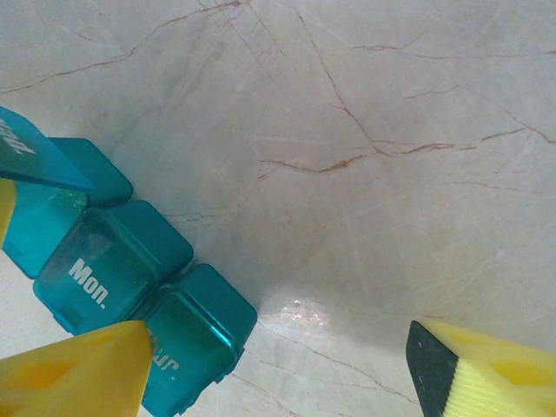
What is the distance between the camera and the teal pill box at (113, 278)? 9.5 centimetres
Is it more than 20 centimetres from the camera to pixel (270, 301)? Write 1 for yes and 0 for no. 0
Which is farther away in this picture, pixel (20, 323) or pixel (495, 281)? Pixel (20, 323)
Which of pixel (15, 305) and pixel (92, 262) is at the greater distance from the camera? Pixel (15, 305)
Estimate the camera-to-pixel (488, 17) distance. 8.1 centimetres
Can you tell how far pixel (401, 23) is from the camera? 8.6 centimetres
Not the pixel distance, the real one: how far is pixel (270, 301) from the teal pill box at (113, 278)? 4.7 centimetres
